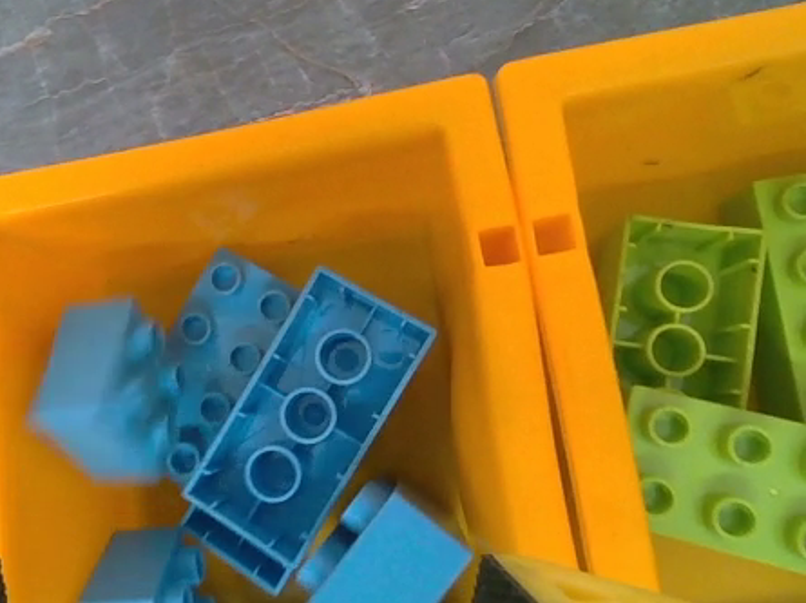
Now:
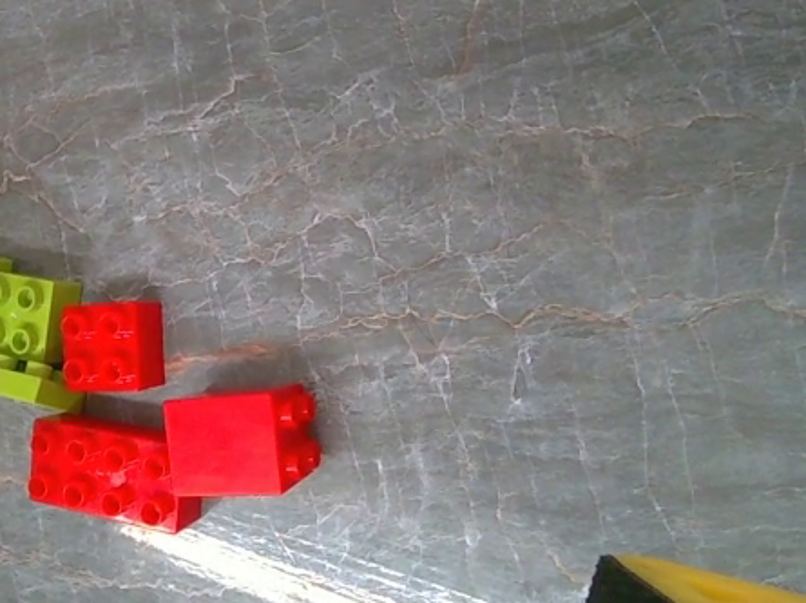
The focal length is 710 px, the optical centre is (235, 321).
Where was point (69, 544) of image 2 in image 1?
out of view
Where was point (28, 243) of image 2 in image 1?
out of view
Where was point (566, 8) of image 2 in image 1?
out of view
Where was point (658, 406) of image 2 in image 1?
out of view
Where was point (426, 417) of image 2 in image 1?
out of view
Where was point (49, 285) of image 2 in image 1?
out of view
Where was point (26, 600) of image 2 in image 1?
out of view
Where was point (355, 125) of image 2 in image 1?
out of view
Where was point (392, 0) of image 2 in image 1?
out of view
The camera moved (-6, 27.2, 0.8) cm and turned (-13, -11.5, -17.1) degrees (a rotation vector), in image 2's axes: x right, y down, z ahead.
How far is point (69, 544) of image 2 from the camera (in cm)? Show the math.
Same point in image 1: out of view, so can't triangulate
Depth ≈ 28.4 cm
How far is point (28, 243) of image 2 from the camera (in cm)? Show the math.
Same point in image 1: out of view, so can't triangulate
Depth ≈ 29.0 cm
